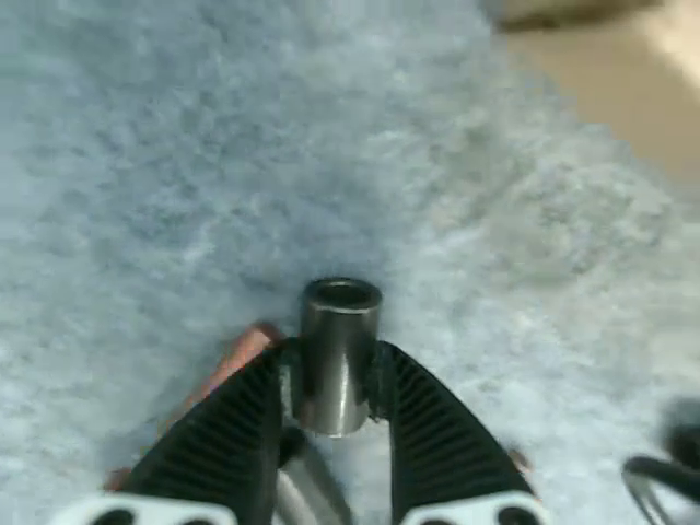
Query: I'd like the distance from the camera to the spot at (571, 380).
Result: About 0.132 m
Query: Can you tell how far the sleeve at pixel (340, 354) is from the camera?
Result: About 0.109 m
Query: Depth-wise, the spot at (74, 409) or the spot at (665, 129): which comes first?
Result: The spot at (665, 129)
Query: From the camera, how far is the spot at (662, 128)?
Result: About 0.105 m
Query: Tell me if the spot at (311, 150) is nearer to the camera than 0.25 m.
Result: Yes
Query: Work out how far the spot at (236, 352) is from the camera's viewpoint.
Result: About 0.124 m
